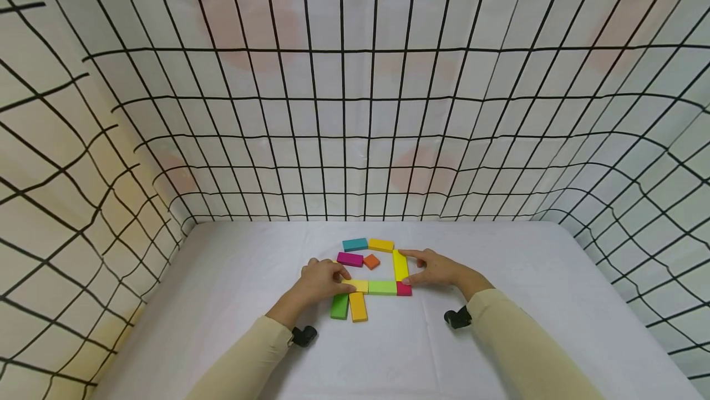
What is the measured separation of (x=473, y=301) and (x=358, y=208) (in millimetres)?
353

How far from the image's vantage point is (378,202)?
692mm

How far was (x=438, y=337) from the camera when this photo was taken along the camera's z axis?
509mm

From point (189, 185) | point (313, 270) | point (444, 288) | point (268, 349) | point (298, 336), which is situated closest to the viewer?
point (268, 349)

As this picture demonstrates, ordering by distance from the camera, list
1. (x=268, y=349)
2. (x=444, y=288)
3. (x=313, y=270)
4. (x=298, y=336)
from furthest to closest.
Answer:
(x=444, y=288) → (x=313, y=270) → (x=298, y=336) → (x=268, y=349)

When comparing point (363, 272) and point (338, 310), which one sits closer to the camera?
point (338, 310)

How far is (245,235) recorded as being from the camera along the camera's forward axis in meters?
0.701

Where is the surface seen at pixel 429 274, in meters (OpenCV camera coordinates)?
(0.164, 0.165, 0.546)

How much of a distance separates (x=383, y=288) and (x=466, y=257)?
215 millimetres

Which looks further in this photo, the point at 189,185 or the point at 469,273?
the point at 189,185

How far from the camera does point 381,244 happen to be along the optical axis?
66.2 centimetres

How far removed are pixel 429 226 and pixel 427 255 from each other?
14.8cm

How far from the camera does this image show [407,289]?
0.574 meters

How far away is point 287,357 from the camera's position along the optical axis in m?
0.473

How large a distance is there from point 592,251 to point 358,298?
23.15 inches

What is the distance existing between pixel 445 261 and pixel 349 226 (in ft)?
0.880

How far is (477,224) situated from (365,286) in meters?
0.365

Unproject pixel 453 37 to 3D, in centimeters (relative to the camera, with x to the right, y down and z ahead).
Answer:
(16.6, -28.9, 42.7)

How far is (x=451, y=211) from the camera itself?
2.307 ft

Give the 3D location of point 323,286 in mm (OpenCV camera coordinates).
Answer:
(-48, 174, 491)

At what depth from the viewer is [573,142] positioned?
0.560 meters

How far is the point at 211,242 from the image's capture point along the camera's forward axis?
2.232ft
